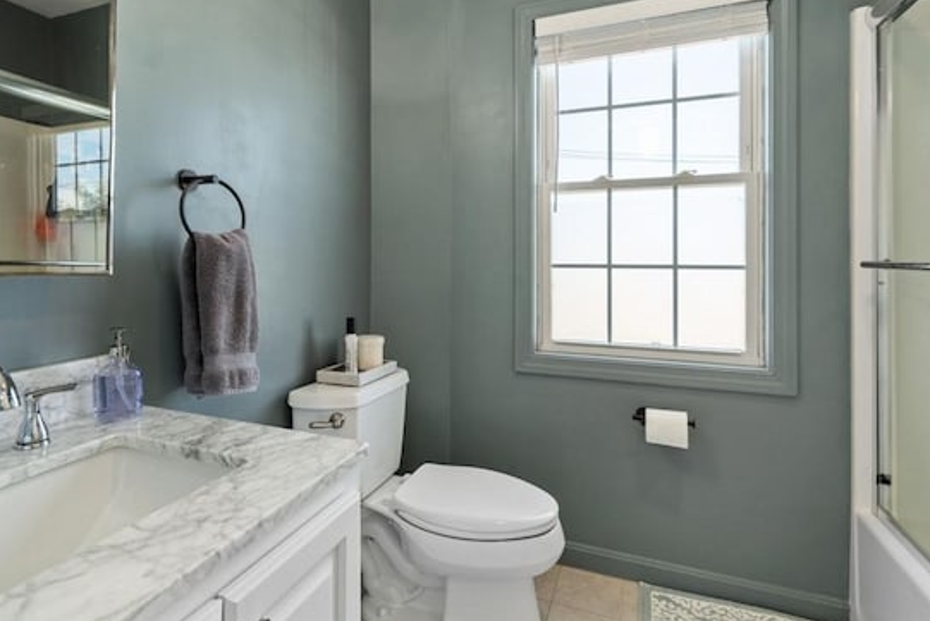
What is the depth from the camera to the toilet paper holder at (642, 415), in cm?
180.6
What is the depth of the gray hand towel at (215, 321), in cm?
121.3
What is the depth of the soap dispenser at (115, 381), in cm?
105.1
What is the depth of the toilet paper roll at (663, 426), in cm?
173.2
